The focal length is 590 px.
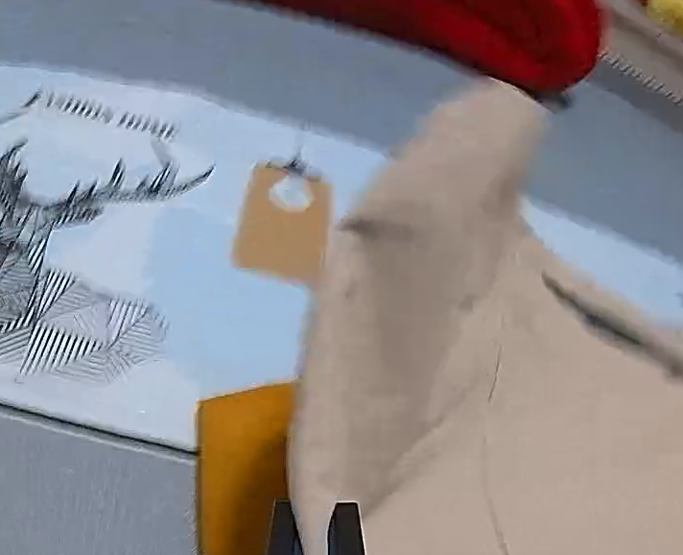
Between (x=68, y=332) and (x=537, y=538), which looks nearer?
(x=537, y=538)

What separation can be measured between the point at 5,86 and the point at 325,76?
0.30 m

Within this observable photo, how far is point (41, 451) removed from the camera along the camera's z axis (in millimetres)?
220

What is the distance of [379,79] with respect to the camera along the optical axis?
1.967 feet

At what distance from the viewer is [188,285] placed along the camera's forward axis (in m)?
0.32

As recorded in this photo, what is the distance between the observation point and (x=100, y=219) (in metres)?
0.33

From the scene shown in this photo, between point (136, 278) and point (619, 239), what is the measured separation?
459 millimetres

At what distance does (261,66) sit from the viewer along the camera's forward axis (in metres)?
0.53

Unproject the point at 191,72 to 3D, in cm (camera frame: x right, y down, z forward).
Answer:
(-12.7, -18.1, 48.4)

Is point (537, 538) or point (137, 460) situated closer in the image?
point (537, 538)

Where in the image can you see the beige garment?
[656, 532]

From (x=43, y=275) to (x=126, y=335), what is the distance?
61 mm

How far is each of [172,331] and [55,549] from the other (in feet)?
0.41

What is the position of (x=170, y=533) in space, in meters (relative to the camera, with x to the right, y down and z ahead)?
(-0.069, 0.102, 0.216)

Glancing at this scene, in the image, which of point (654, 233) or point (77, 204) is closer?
point (77, 204)

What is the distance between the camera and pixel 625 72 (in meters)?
1.16

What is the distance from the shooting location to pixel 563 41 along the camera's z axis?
0.66 m

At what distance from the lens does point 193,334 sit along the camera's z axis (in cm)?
29.2
